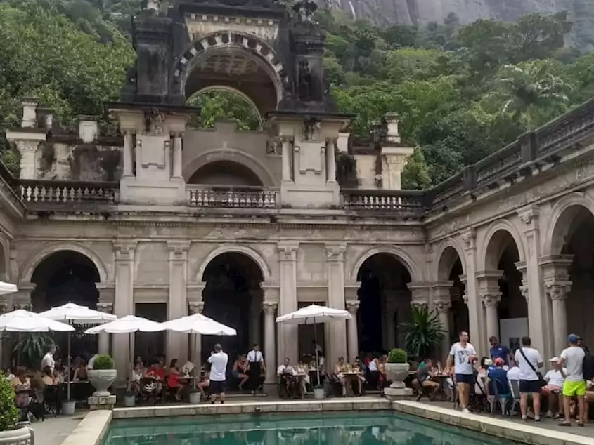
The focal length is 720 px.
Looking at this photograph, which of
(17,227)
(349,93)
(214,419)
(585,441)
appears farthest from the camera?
(349,93)

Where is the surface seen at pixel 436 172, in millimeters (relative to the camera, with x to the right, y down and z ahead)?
(7966, -2876, 41440)

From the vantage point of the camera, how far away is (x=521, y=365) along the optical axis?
42.7ft

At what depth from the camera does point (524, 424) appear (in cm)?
1144

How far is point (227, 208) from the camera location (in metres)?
20.5

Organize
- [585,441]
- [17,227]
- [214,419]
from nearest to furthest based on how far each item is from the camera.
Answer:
[585,441] < [214,419] < [17,227]

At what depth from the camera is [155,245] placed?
20203 millimetres

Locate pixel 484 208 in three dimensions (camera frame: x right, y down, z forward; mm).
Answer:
(4722, -344, 18212)

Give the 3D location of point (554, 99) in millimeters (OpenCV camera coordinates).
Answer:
(13953, -6672, 39272)

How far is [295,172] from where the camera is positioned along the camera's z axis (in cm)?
2144

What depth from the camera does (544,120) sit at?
129ft

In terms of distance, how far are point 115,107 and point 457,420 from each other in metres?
13.1

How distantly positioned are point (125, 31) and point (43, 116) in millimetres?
42622

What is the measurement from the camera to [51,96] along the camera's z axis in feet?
126

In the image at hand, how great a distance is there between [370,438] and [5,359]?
10760mm

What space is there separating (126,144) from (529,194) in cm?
1120

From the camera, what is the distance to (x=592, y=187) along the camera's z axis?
13.9 m

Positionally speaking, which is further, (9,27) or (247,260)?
(9,27)

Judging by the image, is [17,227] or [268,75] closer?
[17,227]

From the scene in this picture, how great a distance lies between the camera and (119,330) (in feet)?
54.1

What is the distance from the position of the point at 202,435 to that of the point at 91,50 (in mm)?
38380

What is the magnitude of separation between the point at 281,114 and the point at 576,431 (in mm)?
12910
